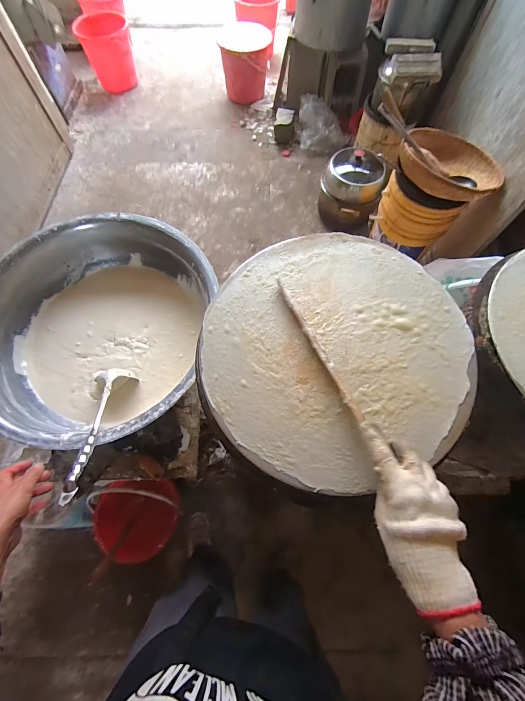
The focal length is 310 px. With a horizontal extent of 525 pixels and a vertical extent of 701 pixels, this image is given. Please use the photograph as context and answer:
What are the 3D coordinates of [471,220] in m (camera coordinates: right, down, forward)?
(0.781, -0.486, 1.170)

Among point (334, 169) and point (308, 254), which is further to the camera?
point (334, 169)

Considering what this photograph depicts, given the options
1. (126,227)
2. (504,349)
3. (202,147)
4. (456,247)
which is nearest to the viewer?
(504,349)

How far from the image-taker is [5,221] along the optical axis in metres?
1.350

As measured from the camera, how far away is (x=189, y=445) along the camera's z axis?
0.714 metres

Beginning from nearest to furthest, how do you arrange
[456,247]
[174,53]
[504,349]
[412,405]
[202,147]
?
1. [412,405]
2. [504,349]
3. [456,247]
4. [202,147]
5. [174,53]

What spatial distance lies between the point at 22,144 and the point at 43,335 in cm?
127.8

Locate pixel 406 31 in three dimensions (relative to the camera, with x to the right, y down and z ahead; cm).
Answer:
(65.6, -144.7, 142.4)

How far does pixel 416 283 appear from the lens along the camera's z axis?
1.602 feet

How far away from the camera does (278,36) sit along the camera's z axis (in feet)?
6.574

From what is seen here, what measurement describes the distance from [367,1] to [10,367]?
6.547 ft

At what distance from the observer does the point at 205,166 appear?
5.725 feet

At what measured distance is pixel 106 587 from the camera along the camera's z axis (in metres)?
1.016

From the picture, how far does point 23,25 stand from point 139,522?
2.266 meters

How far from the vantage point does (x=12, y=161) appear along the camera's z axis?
1.425 metres

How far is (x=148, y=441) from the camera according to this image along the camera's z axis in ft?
2.283

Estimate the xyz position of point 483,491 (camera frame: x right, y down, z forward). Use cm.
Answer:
(59.5, 37.8, 84.1)

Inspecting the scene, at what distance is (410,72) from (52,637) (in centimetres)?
229.7

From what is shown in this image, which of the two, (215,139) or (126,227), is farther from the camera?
(215,139)

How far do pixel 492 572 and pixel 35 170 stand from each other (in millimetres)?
2493

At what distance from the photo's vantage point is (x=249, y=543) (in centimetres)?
107.6

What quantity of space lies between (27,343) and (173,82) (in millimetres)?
2066

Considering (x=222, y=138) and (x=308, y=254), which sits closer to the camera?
(x=308, y=254)
